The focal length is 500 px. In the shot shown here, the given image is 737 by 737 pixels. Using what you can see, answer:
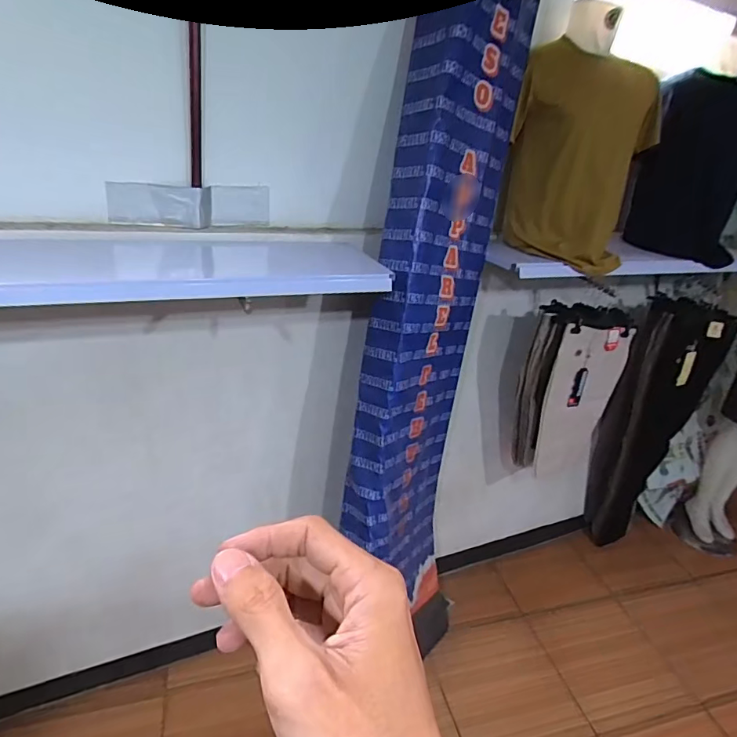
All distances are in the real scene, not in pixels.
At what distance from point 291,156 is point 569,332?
0.911m

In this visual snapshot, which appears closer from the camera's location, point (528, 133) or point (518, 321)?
point (528, 133)

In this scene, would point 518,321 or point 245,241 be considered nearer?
point 245,241

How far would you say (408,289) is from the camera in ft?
3.943

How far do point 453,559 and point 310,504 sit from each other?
2.230 ft

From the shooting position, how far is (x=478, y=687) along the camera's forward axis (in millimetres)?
1524

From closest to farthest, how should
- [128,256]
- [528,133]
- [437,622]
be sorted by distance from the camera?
[128,256], [528,133], [437,622]

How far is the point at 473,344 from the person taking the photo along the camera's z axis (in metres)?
1.727

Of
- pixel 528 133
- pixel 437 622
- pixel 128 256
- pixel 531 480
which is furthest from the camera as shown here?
pixel 531 480

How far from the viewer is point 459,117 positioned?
115.0cm

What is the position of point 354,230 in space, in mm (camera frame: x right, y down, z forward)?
(-40, -402, 1438)

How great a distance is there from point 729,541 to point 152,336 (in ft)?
7.943

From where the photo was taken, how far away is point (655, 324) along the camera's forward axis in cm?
163.1

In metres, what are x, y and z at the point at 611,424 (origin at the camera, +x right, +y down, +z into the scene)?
(0.896, 0.207, 1.830)

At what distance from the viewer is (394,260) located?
1.200 meters

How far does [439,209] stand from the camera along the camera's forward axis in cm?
118.7

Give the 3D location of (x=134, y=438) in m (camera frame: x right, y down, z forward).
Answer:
(-0.639, 0.191, 1.352)

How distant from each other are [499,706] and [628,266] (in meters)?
1.602

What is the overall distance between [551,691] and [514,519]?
0.578 m

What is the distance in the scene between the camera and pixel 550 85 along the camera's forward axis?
1.311 metres

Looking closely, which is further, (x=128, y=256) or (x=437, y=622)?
(x=437, y=622)

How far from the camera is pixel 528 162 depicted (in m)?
1.389

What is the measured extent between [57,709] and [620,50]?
282.3cm
